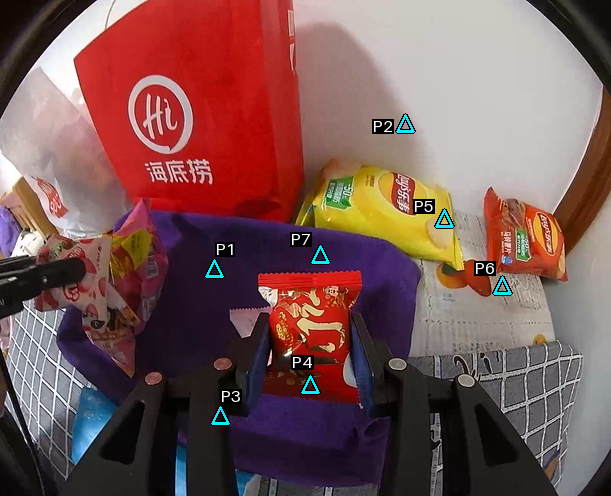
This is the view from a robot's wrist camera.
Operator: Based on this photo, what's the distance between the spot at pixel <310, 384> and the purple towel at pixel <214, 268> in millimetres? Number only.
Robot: 176
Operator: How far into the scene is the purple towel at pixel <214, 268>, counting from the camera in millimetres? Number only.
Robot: 232
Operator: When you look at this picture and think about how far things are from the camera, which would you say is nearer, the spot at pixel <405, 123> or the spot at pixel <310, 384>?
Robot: spot at pixel <310, 384>
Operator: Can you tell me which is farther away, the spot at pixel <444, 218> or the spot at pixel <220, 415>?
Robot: spot at pixel <444, 218>
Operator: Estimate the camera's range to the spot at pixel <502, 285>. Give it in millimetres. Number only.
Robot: 226
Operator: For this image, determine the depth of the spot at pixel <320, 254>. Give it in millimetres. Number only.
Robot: 226
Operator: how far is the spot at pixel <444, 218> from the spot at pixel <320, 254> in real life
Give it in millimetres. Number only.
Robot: 149
